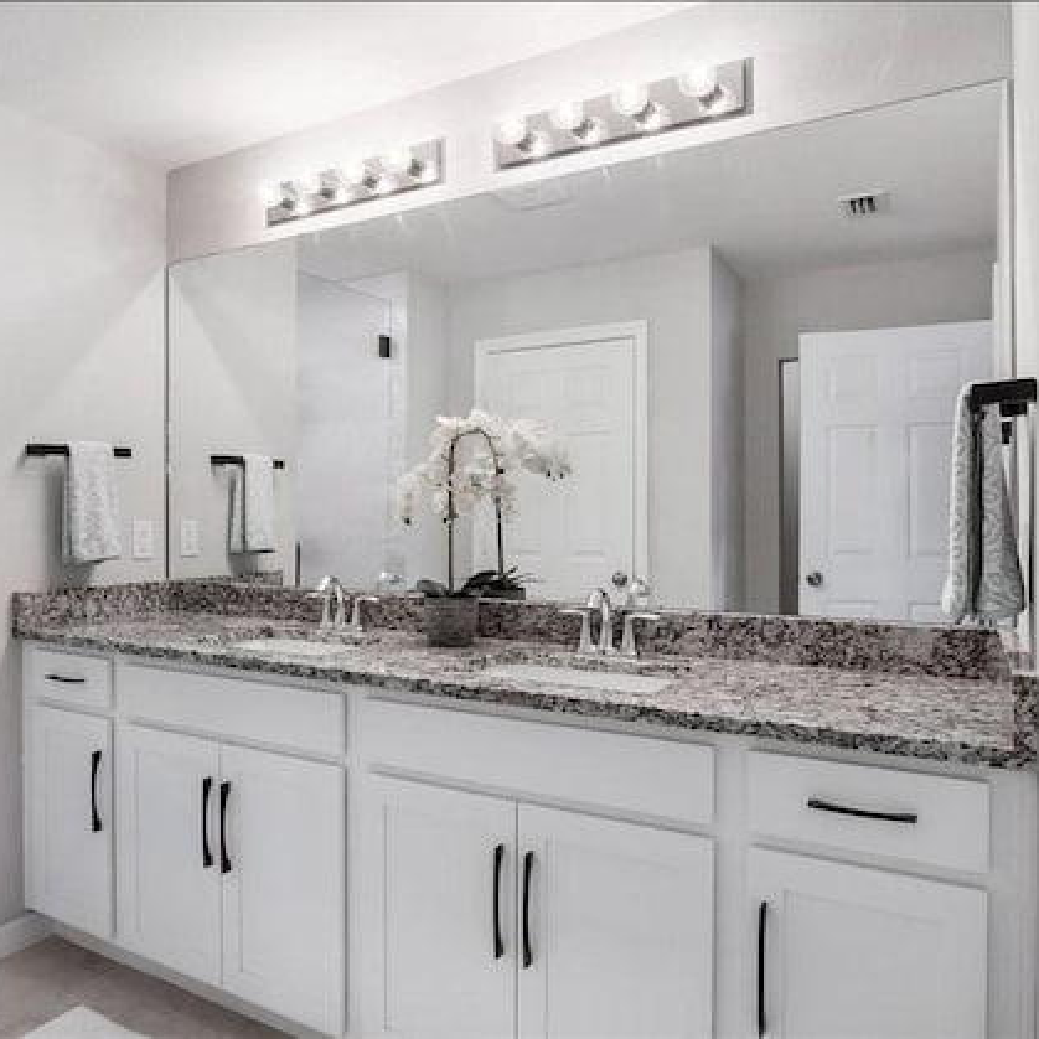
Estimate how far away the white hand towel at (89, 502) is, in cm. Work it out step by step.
Edges: (88, 441), (94, 563)
Physical size ≈ 34.5 cm
Apparent size = √((94 − 88)² + (563 − 441)²) = 122 px
Focal length ≈ 940 px
Depth = focal length × physical size ÷ apparent size = 940 × 34.5 ÷ 122 = 265.8 cm
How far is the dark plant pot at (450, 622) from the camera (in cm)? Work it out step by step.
Edges: (422, 622), (478, 622)
Physical size ≈ 13.3 cm
Apparent size = 478 − 422 = 56 px
Depth = focal length × physical size ÷ apparent size = 940 × 13.3 ÷ 56 = 223.2 cm
